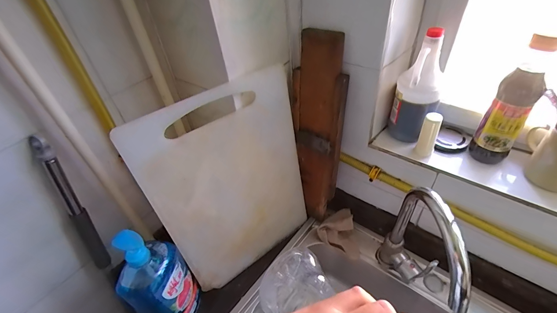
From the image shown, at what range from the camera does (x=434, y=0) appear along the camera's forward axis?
0.51 m

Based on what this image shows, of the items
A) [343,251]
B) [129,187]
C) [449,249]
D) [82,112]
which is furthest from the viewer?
[343,251]

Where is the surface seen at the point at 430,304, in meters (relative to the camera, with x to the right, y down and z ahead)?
(0.360, 0.351, 0.676)

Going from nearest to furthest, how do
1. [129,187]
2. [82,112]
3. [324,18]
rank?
[82,112]
[324,18]
[129,187]

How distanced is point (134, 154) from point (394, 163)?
517 mm

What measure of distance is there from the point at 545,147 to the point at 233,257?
643 millimetres

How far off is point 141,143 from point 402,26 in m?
0.49

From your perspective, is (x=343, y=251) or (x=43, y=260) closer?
(x=43, y=260)

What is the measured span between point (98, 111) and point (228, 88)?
0.25 metres

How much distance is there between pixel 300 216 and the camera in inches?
30.31

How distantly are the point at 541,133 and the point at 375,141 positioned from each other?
11.12 inches

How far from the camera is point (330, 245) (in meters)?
0.72

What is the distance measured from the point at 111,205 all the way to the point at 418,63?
2.268 ft

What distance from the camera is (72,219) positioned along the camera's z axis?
531 millimetres

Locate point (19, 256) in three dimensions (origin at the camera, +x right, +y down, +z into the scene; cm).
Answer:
(-45.9, 17.7, 50.5)

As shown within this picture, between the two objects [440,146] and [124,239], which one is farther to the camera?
[440,146]

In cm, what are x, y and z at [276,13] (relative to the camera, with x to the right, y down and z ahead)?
(-0.4, -26.2, 52.2)

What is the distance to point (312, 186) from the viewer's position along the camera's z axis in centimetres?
72.8

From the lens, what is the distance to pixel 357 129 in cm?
63.7

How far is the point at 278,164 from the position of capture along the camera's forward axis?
0.62 m

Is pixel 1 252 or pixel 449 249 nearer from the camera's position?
pixel 449 249

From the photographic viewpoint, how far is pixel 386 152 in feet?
2.04

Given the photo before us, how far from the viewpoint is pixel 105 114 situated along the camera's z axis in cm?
54.3
